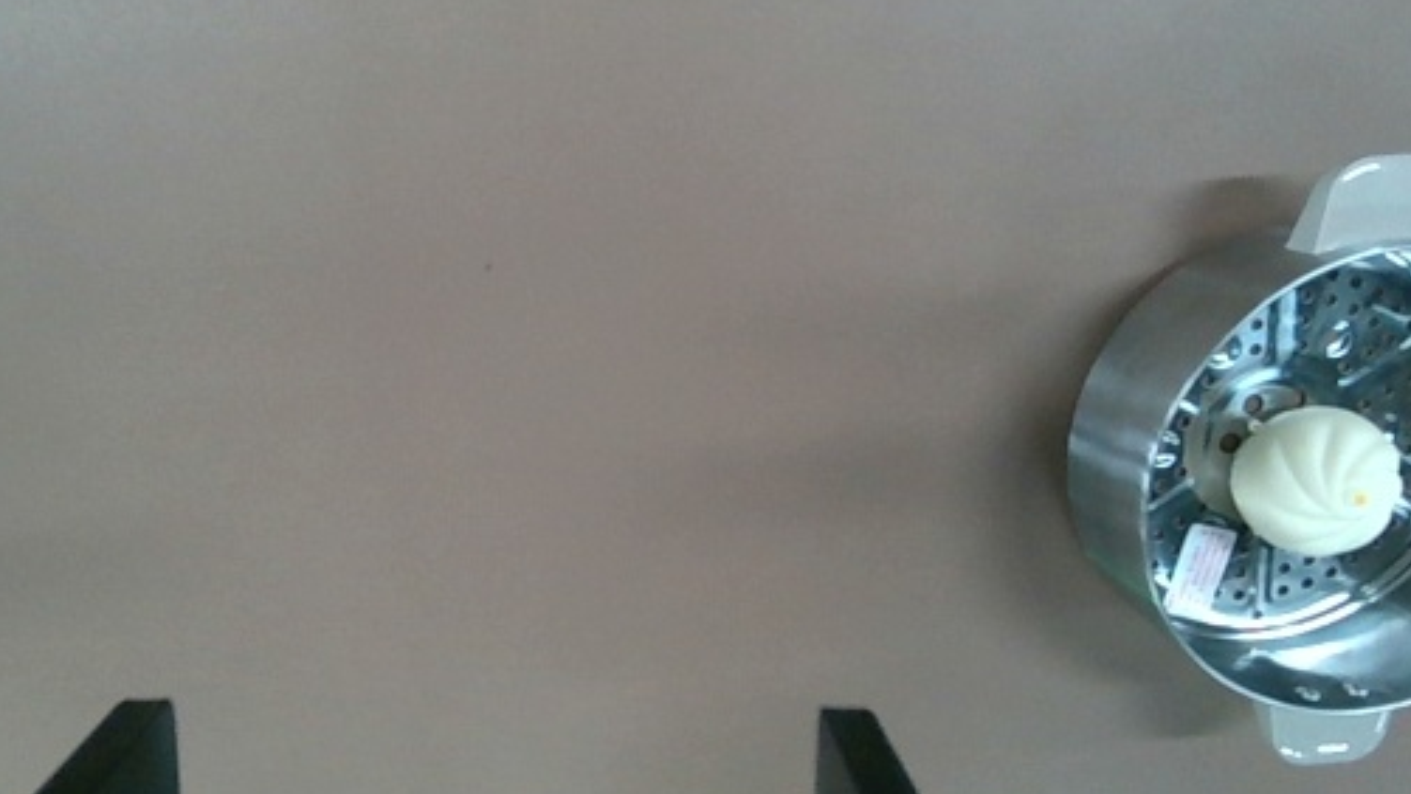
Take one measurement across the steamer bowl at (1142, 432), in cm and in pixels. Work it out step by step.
True span ≈ 26.5 cm
Edges: (1270, 235), (1270, 741)
Apparent span = 741 − 235 = 506 px
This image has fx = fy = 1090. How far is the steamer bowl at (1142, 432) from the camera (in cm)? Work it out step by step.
Distance from the camera = focal length × true span / apparent span = 1090 × 26.5 / 506 = 57.1 cm
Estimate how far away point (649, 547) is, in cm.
59.1
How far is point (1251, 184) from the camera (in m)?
0.56
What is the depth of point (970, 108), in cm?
54.5
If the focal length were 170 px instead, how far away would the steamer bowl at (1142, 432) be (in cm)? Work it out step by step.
Distance from the camera = focal length × true span / apparent span = 170 × 26.5 / 506 = 8.9 cm
